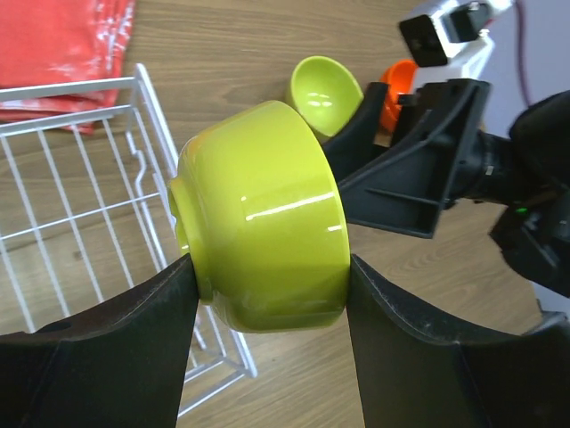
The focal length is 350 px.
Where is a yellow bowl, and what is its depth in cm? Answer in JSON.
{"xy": [256, 207], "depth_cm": 12.0}
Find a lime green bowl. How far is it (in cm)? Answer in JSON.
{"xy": [325, 93], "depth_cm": 47.2}
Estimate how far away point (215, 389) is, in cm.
27.6
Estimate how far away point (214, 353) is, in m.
0.378
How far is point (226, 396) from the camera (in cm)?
37.8
